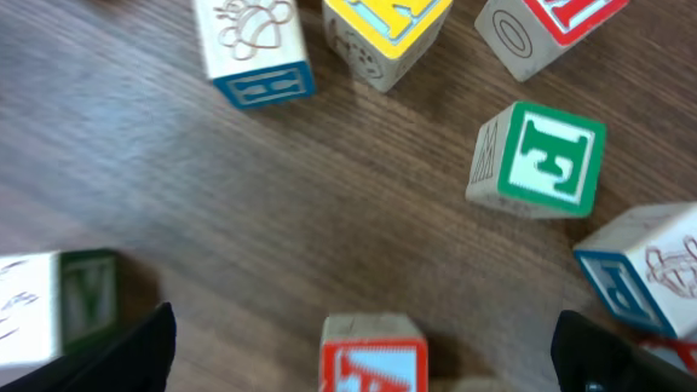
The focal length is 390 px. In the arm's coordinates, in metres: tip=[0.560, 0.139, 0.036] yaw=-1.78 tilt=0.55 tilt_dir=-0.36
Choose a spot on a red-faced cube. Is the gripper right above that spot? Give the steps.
Red-faced cube: pixel (374, 344)
Where the gripper would land: (352, 297)
Gap right in the picture ≈ 0.005 m
Gap up in the picture ≈ -0.007 m
Picture right, in the arm's axes = (cos(yaw), sin(yaw)) = (cos(-1.78), sin(-1.78)) = (-0.208, -0.978)
Picture up, in the arm's axes = (-sin(yaw), cos(yaw)) = (0.978, -0.208)
Move = gap right × picture right + gap up × picture up = 0.005 × (-0.208, -0.978) + (-0.007) × (0.978, -0.208) = (-0.008, -0.003) m
New position = tip + move = (0.560, 0.139) + (-0.008, -0.003) = (0.552, 0.136) m
Length of the move = √((-0.008)² + (-0.003)²) = 0.009 m
Lined up (within 0.02 m)? 0.009 < 0.02, so yes
